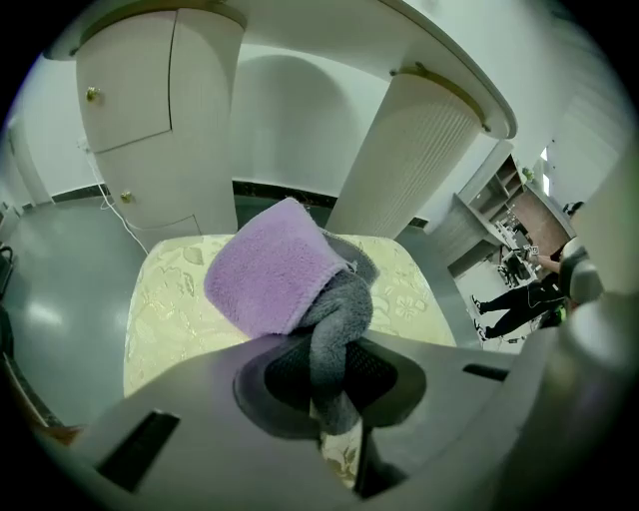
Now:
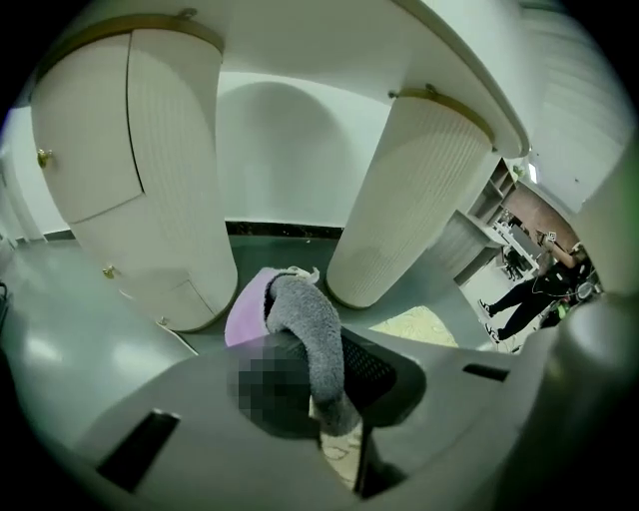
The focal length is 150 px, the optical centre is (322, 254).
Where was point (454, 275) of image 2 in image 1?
[449, 263]
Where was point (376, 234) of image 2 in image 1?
[367, 194]
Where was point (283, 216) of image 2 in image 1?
[286, 180]
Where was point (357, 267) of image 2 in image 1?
[348, 227]
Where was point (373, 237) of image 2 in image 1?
[364, 196]
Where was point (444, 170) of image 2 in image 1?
[430, 136]
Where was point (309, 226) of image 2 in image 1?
[310, 192]
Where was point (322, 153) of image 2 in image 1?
[329, 123]
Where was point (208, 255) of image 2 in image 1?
[213, 198]
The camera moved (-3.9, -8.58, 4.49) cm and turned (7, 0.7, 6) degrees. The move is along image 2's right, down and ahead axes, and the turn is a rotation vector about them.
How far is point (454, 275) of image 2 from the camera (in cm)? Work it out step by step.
Match in image 1: (449, 263)
Lens distortion: too large to triangulate
Estimated depth ~ 106.1 cm
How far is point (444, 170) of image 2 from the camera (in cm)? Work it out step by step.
Match in image 1: (430, 136)
Lens distortion: too large to triangulate
Estimated depth ~ 23.9 cm
